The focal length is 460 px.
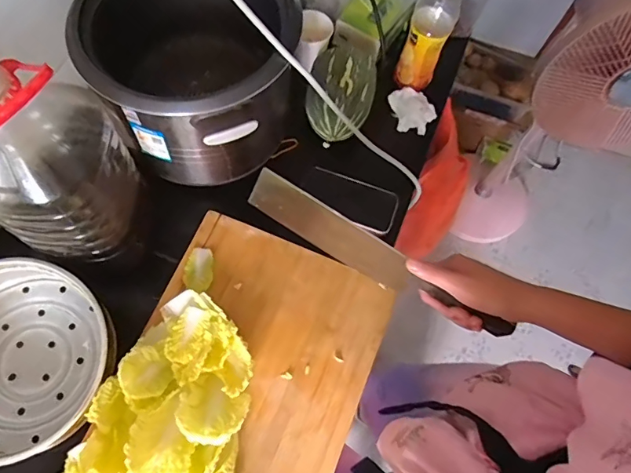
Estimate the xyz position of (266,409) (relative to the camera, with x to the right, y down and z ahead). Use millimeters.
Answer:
(-62, 217, 566)

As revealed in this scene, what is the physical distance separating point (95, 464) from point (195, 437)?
114 millimetres

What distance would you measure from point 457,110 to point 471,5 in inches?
26.62

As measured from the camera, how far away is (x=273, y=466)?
54.6cm

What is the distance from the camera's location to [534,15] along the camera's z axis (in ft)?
4.675

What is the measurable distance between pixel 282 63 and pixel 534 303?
1.216ft

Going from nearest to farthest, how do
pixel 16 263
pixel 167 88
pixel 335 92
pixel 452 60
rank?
pixel 16 263, pixel 335 92, pixel 167 88, pixel 452 60

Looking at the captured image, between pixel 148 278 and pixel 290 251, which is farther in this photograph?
pixel 148 278

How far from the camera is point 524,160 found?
5.295 ft

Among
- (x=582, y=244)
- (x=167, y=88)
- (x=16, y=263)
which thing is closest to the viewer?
(x=16, y=263)

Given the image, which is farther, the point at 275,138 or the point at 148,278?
the point at 148,278

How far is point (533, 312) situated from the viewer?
44.8 cm

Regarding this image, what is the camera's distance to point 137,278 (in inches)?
29.21

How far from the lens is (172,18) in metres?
0.650

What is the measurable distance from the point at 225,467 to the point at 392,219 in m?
0.412

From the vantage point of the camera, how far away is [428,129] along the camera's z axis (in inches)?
30.24

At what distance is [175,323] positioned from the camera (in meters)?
0.573

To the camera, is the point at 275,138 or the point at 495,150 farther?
the point at 495,150

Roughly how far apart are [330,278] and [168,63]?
42.4 centimetres

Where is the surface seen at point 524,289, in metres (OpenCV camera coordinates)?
(0.203, 0.052, 0.459)

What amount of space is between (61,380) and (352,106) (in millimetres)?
555

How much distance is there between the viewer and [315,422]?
0.572 m

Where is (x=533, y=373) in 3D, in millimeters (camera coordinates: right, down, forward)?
(222, 141, 482)
